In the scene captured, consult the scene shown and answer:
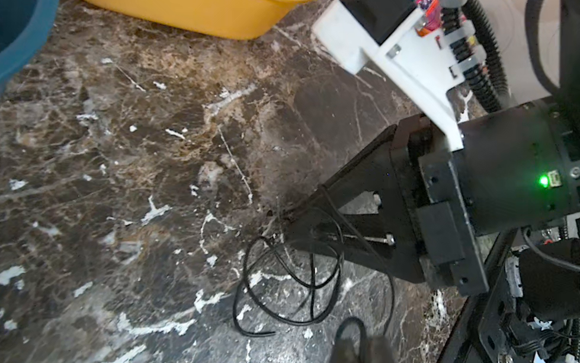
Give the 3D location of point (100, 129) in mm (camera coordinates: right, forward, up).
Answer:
(-89, 210, 25)

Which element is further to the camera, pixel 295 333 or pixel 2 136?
pixel 295 333

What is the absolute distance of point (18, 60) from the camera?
0.135 metres

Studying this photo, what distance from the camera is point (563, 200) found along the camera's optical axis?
0.165 metres

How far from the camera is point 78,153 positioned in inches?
7.96

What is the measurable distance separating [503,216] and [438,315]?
0.489ft

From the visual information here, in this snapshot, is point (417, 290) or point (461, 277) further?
point (417, 290)

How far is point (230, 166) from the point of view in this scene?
0.242 metres

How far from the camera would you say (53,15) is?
144 millimetres

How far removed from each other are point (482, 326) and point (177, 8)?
30.2 cm

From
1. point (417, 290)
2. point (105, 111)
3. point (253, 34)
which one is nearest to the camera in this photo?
point (105, 111)

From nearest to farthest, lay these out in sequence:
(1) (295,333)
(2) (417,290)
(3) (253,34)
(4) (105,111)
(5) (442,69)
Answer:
(5) (442,69), (4) (105,111), (1) (295,333), (3) (253,34), (2) (417,290)

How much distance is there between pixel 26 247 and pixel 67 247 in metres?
0.014

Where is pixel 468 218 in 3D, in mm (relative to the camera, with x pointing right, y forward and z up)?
(78, 164, -15)

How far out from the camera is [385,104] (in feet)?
1.117

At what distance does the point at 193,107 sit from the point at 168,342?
4.50 inches

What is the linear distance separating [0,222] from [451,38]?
20.7cm

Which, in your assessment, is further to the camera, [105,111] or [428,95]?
[105,111]

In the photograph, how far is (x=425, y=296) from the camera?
29.8 centimetres

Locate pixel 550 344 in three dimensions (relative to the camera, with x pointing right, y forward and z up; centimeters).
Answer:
(25.4, 36.6, -14.8)

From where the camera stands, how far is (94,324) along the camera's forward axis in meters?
0.188

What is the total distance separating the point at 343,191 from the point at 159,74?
0.120 m

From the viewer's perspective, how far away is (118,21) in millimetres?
230
